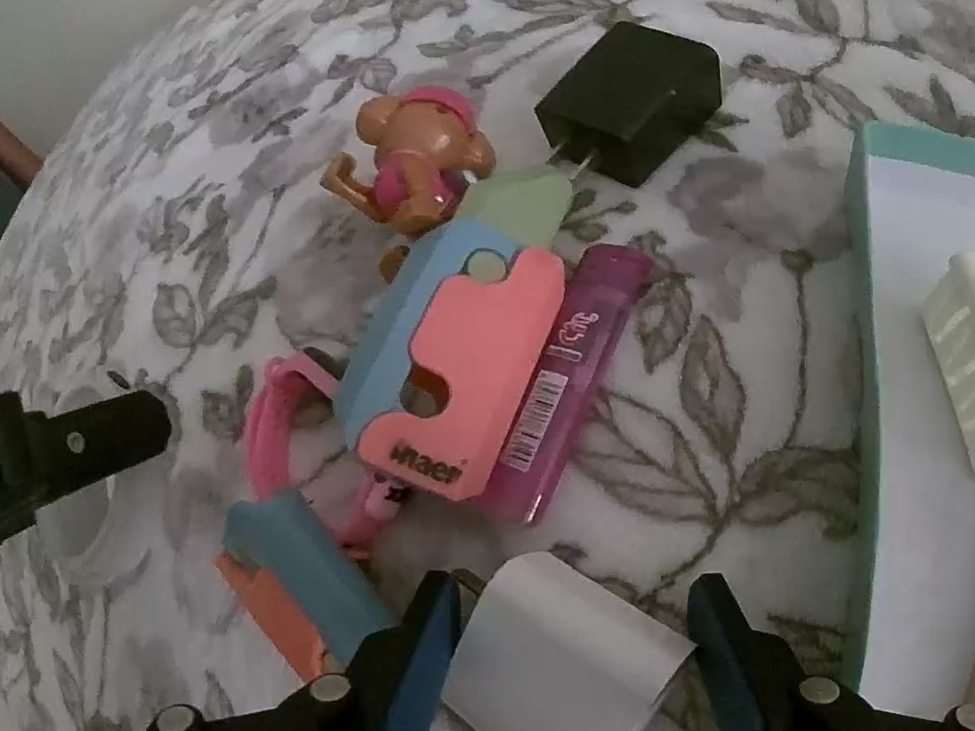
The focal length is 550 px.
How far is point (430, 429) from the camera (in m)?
0.117
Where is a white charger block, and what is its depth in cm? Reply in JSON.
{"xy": [560, 670], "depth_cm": 10.1}
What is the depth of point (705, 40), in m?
0.170
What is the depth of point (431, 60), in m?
0.200
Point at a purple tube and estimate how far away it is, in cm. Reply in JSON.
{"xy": [609, 277], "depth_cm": 13.9}
